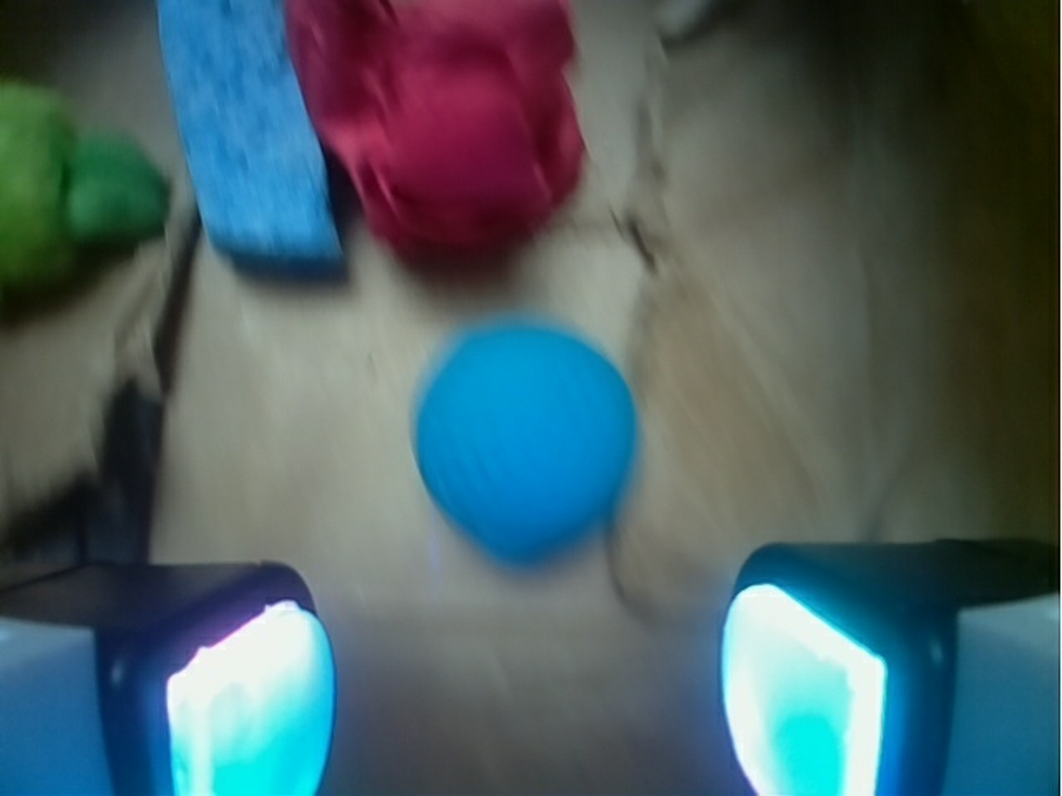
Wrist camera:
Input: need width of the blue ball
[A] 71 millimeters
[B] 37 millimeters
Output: B
